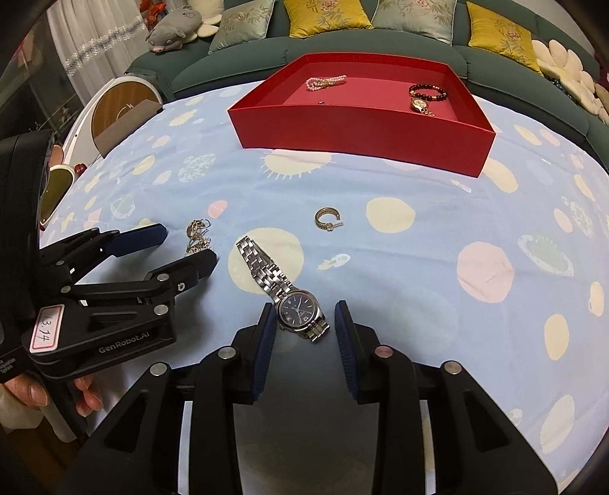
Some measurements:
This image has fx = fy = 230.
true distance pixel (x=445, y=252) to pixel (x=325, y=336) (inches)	3.6
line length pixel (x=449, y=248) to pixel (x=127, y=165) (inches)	18.1
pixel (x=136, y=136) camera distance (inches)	15.1
